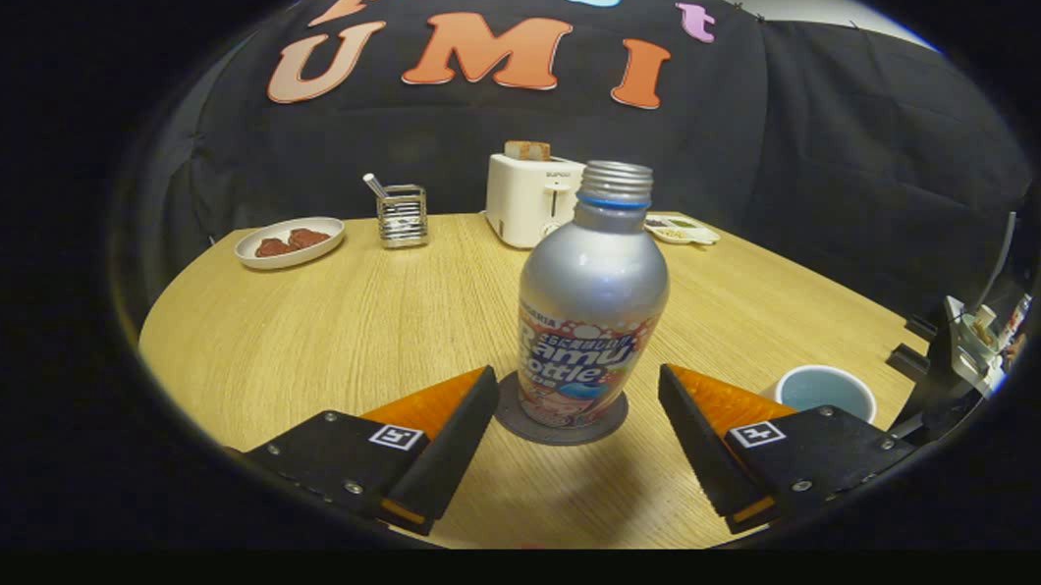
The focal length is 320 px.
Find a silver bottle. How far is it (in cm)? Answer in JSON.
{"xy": [590, 308], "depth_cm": 11.7}
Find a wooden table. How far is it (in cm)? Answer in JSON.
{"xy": [325, 328], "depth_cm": 22.7}
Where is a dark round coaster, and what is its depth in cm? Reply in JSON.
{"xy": [561, 426], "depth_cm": 16.9}
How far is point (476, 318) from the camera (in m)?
0.276
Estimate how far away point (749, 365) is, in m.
0.246
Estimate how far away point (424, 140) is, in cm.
52.3
